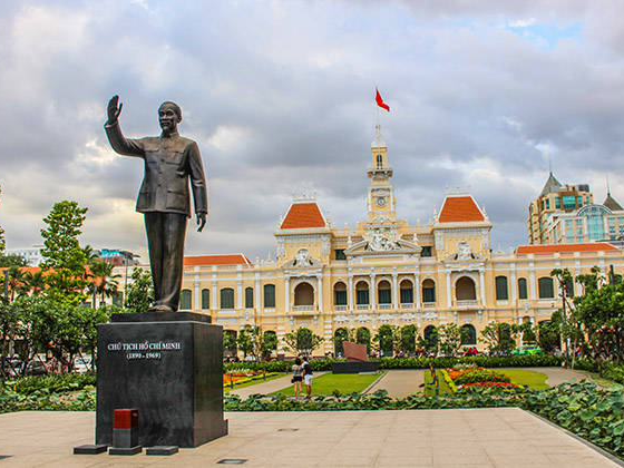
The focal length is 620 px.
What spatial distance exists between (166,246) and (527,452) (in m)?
5.99

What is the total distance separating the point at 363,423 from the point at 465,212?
49.3 metres

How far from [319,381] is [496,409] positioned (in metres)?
16.8

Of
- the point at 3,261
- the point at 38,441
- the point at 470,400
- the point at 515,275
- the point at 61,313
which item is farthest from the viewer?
the point at 3,261

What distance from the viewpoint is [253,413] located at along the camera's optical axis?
13453mm

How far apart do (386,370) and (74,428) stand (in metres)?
28.5

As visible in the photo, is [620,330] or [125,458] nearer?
[125,458]

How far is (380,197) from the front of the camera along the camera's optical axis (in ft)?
198

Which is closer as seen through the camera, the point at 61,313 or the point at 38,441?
the point at 38,441

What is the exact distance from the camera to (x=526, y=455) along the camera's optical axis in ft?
26.1

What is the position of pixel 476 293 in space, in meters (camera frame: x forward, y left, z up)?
(56.53, -14.97, -5.43)

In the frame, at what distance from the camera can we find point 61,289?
3524 centimetres

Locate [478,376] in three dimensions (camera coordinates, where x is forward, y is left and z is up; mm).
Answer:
(23116, -6203, -5289)

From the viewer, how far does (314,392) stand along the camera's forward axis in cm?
2375

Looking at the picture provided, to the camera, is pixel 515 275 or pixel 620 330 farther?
pixel 515 275

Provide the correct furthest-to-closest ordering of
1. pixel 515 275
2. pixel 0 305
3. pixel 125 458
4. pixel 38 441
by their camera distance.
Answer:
pixel 515 275, pixel 0 305, pixel 38 441, pixel 125 458

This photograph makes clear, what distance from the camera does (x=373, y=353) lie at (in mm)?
51950

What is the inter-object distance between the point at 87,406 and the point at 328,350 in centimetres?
4236

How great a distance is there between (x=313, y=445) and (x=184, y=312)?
2.75 meters

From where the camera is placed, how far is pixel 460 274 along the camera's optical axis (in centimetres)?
5606

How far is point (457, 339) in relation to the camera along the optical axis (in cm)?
4567

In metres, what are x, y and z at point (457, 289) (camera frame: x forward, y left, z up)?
(58.40, -13.67, -5.19)

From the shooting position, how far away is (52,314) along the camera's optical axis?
24237 millimetres
